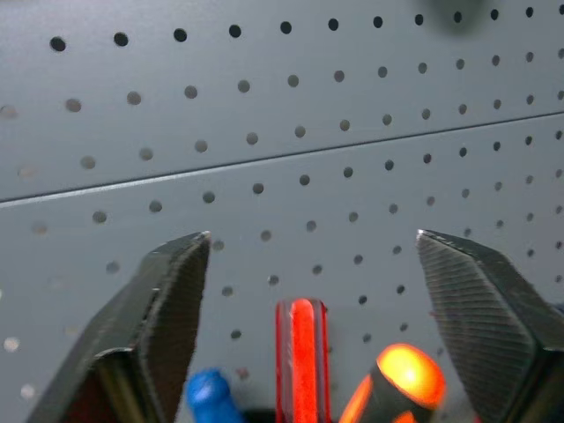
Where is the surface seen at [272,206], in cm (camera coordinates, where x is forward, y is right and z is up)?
(21.2, -0.5, 0.4)

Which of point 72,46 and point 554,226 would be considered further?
point 554,226

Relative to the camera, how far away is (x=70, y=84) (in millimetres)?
172

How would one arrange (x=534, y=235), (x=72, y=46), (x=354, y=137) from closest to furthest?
1. (x=72, y=46)
2. (x=354, y=137)
3. (x=534, y=235)

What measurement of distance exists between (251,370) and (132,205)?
12.7cm

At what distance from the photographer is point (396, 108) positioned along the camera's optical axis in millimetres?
220

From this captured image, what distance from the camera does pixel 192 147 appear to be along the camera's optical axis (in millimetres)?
193

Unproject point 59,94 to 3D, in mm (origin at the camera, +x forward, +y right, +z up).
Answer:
(171, -111, 60)

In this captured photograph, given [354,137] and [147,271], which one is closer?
[147,271]

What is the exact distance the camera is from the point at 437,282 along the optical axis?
95 millimetres

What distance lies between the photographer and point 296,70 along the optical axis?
19.9 centimetres

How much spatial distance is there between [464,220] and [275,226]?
0.466 feet

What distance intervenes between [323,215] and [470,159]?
0.115 meters

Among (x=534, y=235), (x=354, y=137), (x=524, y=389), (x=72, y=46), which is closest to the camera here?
(x=524, y=389)

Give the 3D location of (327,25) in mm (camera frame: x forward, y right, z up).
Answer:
(198, 27, 109)

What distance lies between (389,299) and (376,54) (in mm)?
162

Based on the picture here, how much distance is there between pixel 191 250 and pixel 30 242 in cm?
14.6

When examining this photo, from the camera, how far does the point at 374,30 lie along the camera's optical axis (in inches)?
8.09

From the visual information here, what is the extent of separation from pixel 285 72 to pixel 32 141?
13.8 cm

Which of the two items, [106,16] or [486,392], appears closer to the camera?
[486,392]

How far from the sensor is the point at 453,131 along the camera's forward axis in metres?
0.234

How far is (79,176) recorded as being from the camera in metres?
0.181

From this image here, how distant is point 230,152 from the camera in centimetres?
19.9
